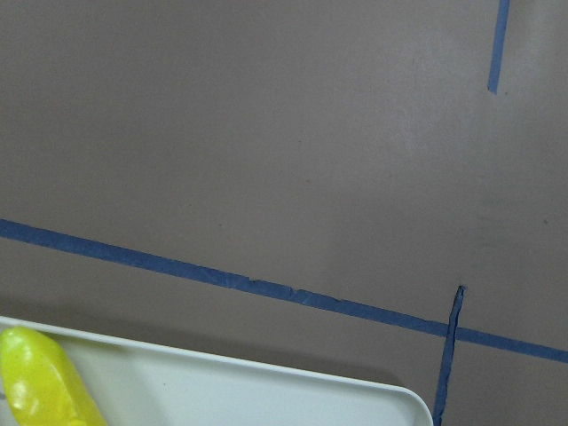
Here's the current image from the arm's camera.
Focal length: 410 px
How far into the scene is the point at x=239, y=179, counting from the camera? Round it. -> approximately 28 centimetres
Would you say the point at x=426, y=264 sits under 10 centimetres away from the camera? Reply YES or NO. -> NO
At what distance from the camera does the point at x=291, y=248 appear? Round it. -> approximately 29 centimetres
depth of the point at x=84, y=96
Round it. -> approximately 26 centimetres
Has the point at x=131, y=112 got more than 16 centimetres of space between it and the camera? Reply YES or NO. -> YES
